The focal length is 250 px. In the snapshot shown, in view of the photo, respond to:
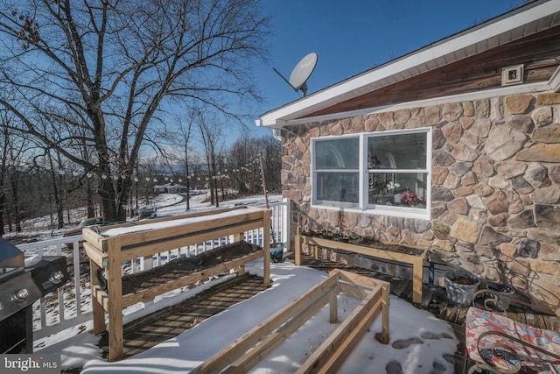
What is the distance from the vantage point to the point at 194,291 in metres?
3.32

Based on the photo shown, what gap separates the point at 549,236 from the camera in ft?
9.04

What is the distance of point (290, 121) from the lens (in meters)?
4.84

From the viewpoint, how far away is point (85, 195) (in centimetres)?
1055

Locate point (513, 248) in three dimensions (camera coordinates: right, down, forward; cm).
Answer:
(274, 72, 296)

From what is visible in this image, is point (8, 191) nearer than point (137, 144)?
No

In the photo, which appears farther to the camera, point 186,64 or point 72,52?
point 186,64

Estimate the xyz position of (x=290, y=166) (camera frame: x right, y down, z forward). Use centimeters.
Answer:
(20, -40, 502)

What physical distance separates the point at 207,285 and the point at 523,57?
4686 mm

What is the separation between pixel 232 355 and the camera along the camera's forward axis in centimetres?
152

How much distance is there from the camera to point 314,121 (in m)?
4.56

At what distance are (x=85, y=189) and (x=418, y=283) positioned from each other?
42.8 ft

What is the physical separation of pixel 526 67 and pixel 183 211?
16.1 meters

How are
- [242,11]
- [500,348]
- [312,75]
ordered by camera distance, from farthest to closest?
[242,11] > [312,75] > [500,348]

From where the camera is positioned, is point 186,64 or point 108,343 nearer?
point 108,343

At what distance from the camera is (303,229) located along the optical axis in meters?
4.86

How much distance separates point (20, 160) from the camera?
8.52m

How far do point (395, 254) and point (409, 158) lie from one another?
55.9 inches

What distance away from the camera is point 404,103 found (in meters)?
3.58

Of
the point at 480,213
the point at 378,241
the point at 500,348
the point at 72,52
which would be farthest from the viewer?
the point at 72,52

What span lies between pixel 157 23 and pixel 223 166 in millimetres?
14541

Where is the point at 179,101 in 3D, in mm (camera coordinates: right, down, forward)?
(-4086, -3497, 10281)

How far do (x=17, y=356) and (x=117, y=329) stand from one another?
706 millimetres
